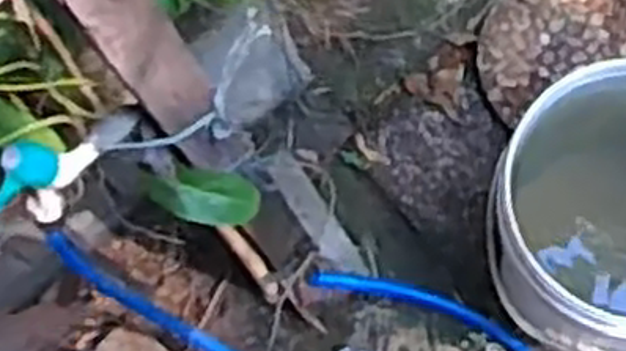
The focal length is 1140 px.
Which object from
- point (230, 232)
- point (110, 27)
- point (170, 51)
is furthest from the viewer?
point (230, 232)

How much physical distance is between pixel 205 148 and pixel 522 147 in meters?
0.35

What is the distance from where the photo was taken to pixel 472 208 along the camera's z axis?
61.27 inches

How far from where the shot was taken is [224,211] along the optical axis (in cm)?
117.9

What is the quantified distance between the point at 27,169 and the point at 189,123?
5.77 inches

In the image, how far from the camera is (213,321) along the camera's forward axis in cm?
152.6

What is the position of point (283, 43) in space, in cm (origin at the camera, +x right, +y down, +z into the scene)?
(-3.7, -17.6, 155.3)

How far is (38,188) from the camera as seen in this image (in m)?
1.03

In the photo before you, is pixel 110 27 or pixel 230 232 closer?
pixel 110 27

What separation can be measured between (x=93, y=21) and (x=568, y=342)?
703mm

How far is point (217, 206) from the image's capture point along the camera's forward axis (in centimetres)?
117.7

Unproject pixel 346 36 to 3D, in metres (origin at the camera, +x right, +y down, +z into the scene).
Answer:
(0.050, -0.198, 1.652)

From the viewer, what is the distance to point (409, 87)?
5.333ft

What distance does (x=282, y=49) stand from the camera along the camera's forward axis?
157.3cm

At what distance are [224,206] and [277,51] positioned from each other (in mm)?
447

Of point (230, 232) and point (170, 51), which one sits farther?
point (230, 232)

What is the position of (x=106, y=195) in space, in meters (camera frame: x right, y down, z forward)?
(-0.269, 0.028, 1.557)

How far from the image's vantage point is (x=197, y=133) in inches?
42.63

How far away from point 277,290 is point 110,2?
2.180 feet

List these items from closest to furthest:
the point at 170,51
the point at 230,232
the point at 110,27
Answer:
1. the point at 110,27
2. the point at 170,51
3. the point at 230,232

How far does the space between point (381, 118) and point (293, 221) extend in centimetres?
24.8

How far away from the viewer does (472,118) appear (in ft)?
5.23
